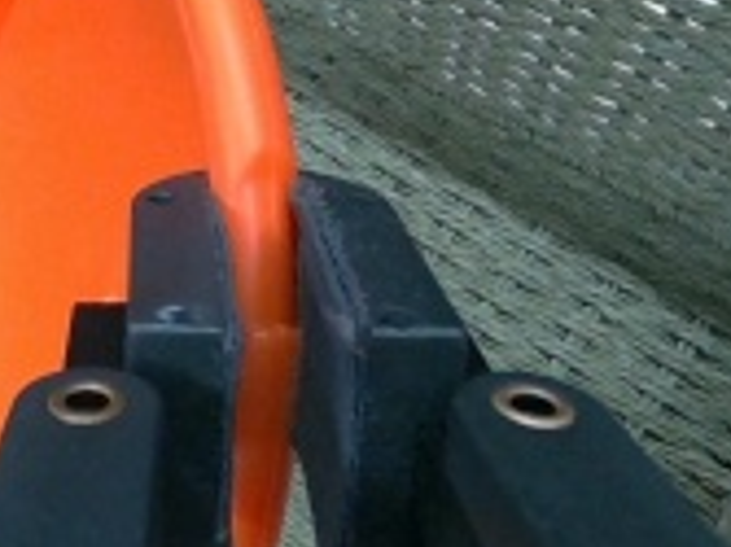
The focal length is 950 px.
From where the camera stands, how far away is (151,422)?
0.222ft

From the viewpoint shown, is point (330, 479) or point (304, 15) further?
point (304, 15)

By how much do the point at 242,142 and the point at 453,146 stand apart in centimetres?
25.7

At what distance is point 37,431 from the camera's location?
0.065 metres

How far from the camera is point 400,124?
0.355m

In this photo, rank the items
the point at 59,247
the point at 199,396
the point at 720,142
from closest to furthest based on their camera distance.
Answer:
the point at 199,396 → the point at 59,247 → the point at 720,142

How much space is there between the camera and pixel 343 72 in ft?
1.190

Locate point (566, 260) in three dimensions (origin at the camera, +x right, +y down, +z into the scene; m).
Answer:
(0.064, -0.005, 0.337)

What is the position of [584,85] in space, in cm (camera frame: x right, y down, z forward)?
(6.6, -5.9, 31.2)

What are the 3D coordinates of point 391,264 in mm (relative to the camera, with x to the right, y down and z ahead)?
(2, -1, 86)

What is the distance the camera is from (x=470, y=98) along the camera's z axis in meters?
0.352

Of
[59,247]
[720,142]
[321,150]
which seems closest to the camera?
[59,247]

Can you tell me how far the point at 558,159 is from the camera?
0.352 metres

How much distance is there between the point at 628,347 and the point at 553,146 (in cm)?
7.2

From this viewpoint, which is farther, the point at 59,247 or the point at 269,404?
the point at 59,247

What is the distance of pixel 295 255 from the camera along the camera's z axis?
0.316ft

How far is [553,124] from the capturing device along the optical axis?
338 millimetres

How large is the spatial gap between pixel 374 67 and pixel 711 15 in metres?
0.131

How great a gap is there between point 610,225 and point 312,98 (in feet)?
0.367

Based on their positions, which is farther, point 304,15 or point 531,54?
point 304,15

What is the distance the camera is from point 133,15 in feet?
0.578

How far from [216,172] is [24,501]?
2.01 inches
